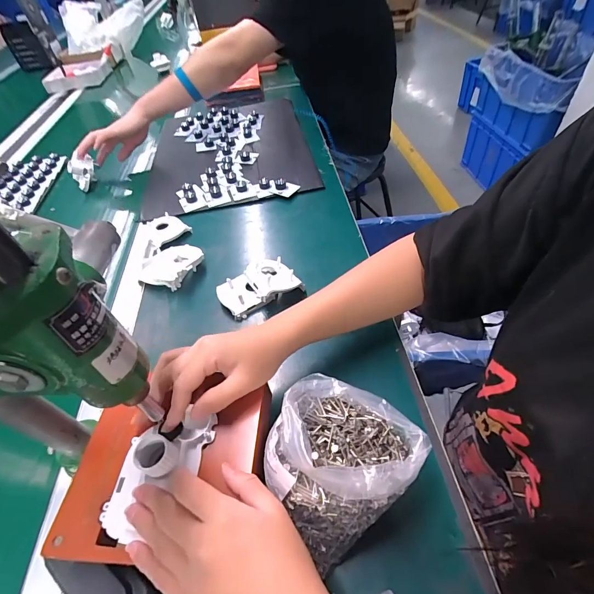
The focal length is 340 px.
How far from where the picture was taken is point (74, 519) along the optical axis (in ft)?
0.868

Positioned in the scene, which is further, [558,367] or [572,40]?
[572,40]

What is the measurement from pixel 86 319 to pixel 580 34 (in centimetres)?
180.0

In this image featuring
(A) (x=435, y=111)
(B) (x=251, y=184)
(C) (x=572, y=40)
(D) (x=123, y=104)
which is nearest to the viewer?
(B) (x=251, y=184)

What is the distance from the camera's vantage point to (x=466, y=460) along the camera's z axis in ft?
1.019

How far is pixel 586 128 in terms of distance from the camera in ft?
0.732

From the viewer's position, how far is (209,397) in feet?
0.932

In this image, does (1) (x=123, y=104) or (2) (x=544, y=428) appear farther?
(1) (x=123, y=104)

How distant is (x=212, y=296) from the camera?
50.3 centimetres

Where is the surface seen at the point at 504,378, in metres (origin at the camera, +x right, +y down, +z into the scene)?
(0.149, 0.058, 0.244)

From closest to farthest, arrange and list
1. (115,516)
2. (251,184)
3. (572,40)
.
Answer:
(115,516)
(251,184)
(572,40)

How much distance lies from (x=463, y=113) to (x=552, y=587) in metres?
2.243

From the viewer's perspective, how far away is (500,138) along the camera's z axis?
148.5 cm

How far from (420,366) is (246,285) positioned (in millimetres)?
313

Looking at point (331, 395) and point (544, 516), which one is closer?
point (544, 516)

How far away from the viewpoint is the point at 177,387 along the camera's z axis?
28.5 centimetres

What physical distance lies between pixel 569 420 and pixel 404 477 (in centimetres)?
11.4

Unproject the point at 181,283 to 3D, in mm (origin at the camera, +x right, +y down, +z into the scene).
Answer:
(-177, -21, 521)

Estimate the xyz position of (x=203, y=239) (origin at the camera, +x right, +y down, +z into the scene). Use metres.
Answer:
(-0.158, -0.097, 0.577)

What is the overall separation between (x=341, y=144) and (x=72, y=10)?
105.5 centimetres

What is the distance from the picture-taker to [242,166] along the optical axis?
0.721 metres

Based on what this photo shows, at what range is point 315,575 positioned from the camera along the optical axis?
0.694ft

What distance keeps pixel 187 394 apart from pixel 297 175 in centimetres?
49.7
